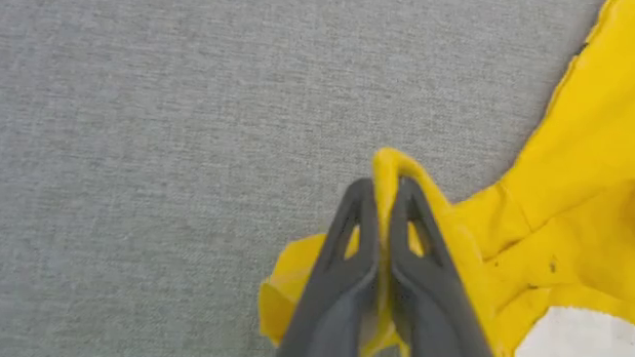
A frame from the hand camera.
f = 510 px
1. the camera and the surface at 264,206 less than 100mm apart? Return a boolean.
False
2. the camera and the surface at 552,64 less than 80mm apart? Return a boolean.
False
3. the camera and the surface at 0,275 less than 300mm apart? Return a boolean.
True
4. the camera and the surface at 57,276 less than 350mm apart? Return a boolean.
True
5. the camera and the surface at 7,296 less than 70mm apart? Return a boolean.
False
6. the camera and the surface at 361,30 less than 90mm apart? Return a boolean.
False
